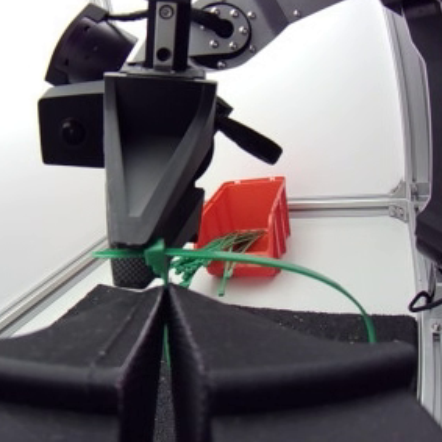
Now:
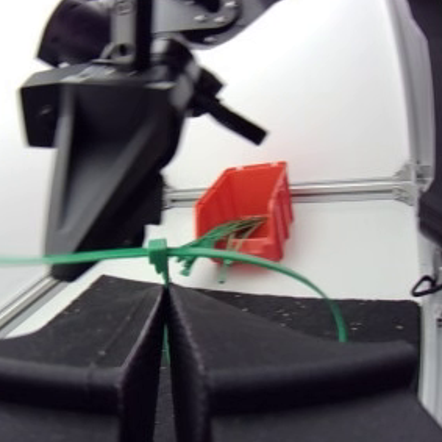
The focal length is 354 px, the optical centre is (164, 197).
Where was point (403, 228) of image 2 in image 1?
[399, 245]
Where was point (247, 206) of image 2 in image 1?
[244, 220]
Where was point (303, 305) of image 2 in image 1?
[301, 318]
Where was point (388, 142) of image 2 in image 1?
[384, 160]
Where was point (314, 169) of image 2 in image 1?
[311, 185]
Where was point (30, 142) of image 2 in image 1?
[51, 153]
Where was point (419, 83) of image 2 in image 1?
[418, 103]
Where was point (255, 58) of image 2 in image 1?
[257, 74]
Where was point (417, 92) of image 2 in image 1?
[416, 112]
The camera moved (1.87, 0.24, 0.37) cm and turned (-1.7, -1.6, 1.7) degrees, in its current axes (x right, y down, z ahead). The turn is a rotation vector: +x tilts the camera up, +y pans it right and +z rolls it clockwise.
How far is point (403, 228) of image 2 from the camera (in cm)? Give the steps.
Match in image 1: (399, 245)
Lens distortion: too large to triangulate
Depth by eye ≈ 55.5 cm
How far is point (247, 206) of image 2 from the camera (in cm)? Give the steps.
Match in image 1: (244, 220)
Lens distortion: small
Without the rotation = (244, 220) rotated by (1.7, 1.6, -1.7) degrees = (255, 207)
Parallax in x = 255 - 247 = 8 px, too small to triangulate
Depth by eye ≈ 77.3 cm
